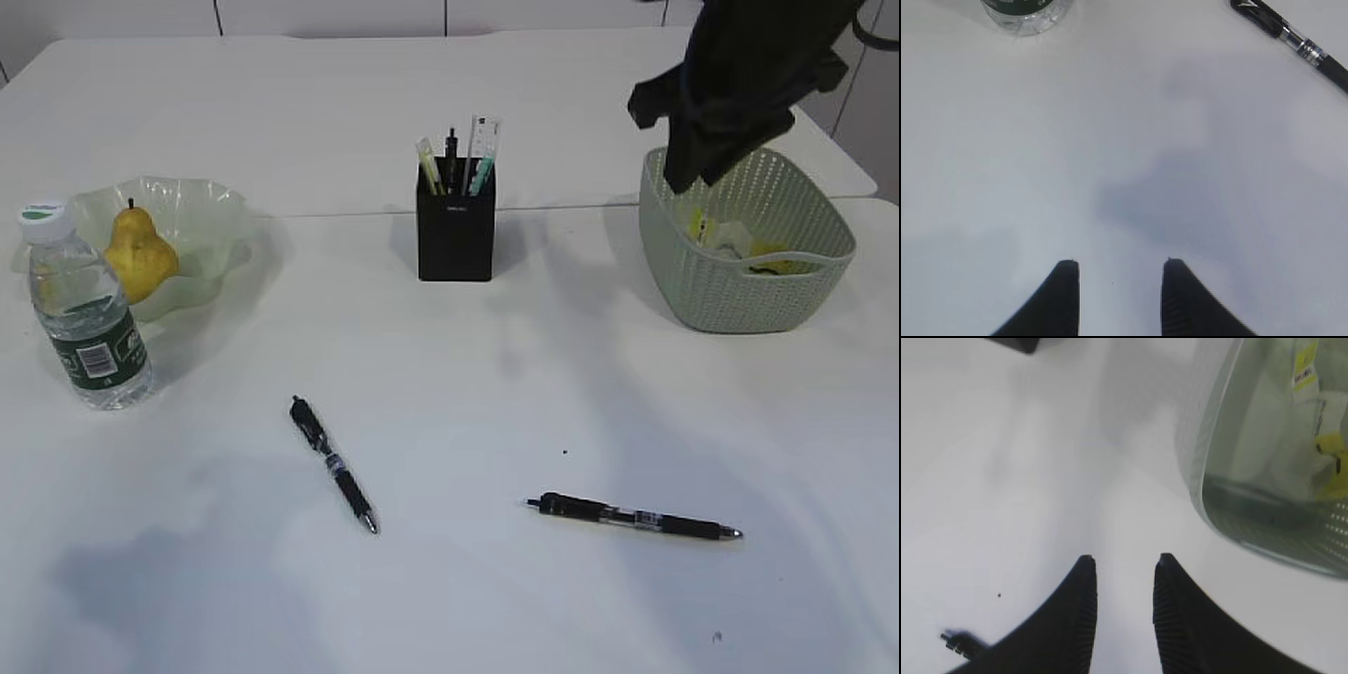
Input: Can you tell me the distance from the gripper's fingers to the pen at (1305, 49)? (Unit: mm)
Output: 255 millimetres
